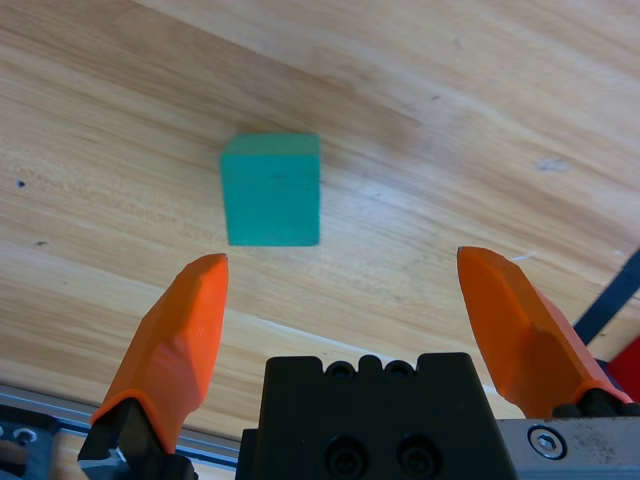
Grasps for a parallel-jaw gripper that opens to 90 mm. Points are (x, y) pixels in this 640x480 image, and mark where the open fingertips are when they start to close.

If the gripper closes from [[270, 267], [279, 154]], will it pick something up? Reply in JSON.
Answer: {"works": false, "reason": "finger_hits_object"}

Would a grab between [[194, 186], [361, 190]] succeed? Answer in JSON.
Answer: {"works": true}

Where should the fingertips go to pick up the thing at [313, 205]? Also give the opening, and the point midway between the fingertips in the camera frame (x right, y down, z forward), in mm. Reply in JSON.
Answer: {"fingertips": [[212, 180], [341, 179]], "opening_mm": 62, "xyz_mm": [-20, -30, 188]}

